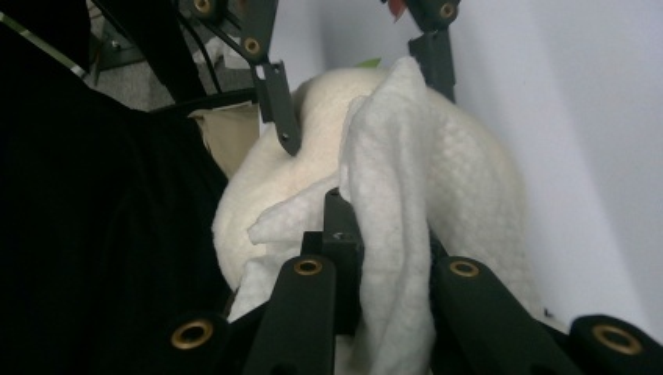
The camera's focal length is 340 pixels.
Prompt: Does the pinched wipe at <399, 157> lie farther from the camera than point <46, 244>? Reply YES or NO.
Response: NO

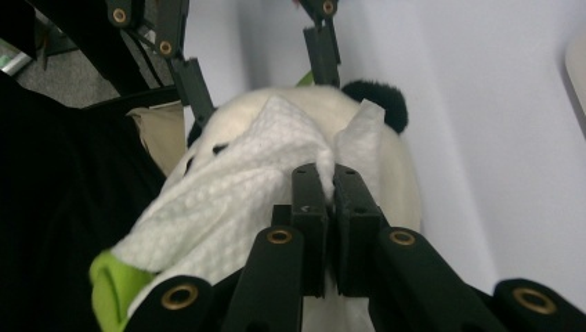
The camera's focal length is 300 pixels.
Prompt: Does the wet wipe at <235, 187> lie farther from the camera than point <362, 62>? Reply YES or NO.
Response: NO

